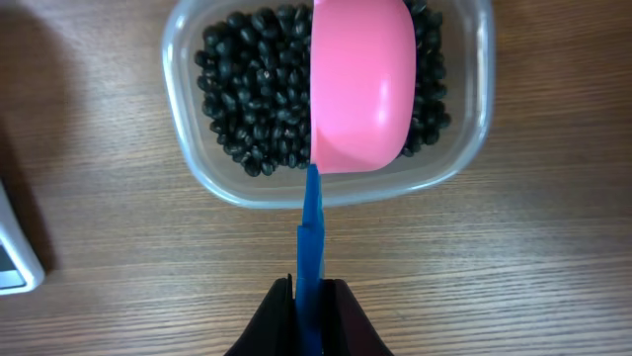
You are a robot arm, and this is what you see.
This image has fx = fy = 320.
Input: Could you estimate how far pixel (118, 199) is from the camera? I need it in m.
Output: Roughly 0.253 metres
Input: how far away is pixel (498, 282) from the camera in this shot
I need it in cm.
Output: Roughly 26.9 centimetres
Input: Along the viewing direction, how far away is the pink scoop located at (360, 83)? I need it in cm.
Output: Roughly 10.8 centimetres
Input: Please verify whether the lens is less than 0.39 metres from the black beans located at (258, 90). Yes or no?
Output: Yes
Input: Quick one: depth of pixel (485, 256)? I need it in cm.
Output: Roughly 26.3 centimetres
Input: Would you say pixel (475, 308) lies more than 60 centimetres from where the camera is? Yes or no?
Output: No
